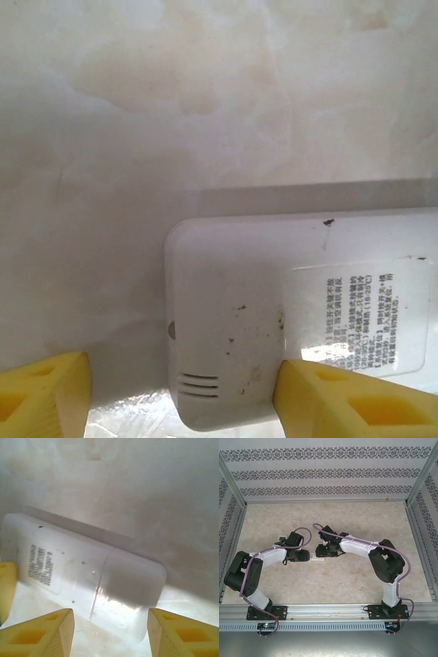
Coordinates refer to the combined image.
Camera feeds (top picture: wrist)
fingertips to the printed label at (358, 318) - 4.5 cm.
